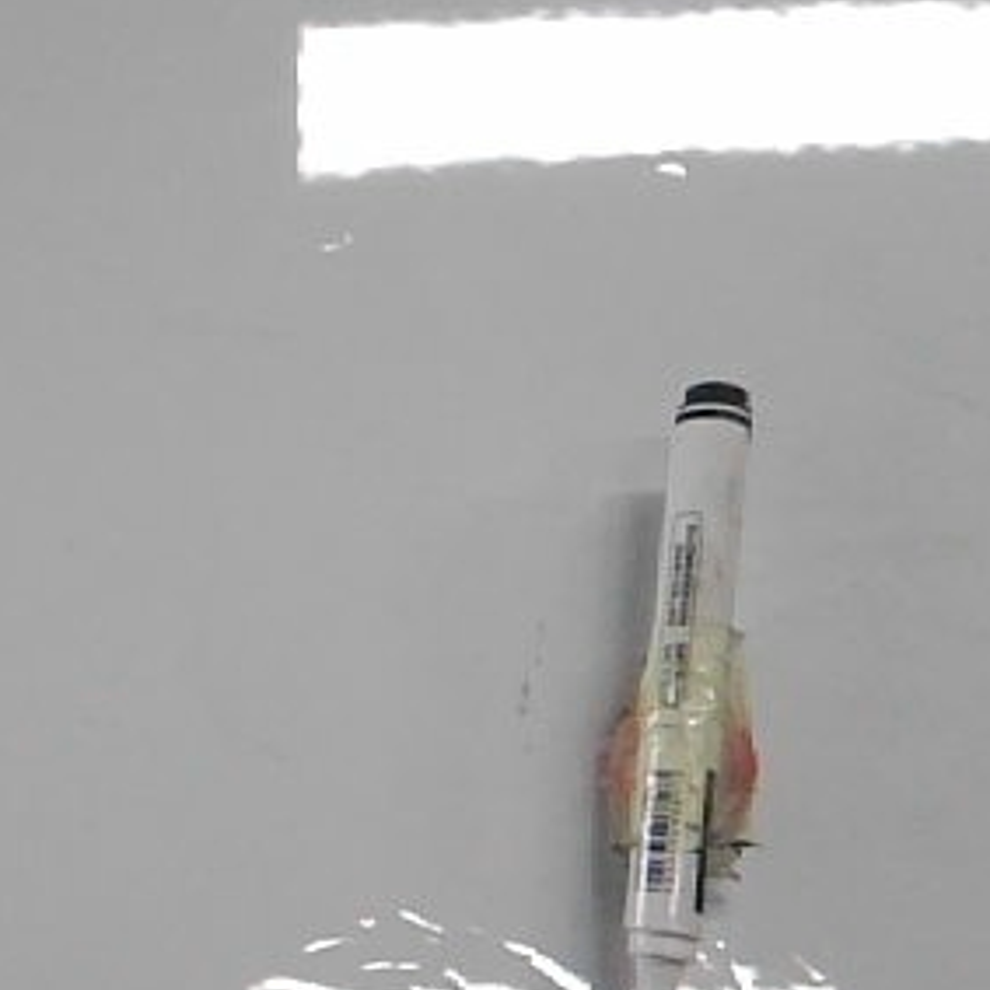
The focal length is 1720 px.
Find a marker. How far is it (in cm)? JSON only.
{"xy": [687, 652], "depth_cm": 34.1}
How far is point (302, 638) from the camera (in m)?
0.358
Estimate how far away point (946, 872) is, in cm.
35.5
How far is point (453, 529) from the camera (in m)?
0.365
